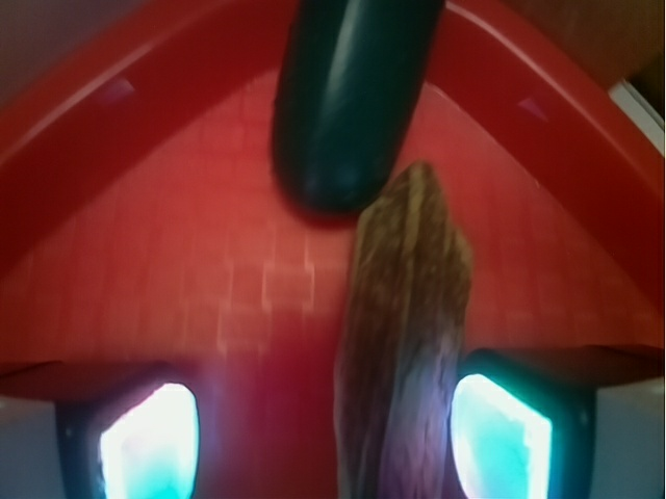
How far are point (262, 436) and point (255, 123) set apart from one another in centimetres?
6.3

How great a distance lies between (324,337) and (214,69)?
0.204 ft

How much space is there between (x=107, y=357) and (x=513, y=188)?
0.092 m

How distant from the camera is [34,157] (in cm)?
6.4

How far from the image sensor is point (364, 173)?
0.064 m

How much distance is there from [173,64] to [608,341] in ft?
0.378

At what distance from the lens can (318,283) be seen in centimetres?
6.8

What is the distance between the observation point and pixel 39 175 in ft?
0.211

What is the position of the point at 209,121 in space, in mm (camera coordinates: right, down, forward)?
(-23, -29, 72)

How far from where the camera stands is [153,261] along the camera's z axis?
6.5 cm

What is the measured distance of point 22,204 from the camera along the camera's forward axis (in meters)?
0.063

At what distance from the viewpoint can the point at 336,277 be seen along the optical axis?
0.227ft

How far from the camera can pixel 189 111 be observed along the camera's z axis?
0.237 ft

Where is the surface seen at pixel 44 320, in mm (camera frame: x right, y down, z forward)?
(-51, 12, 60)

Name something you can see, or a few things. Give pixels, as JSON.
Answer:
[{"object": "wood chip", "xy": [407, 333]}]
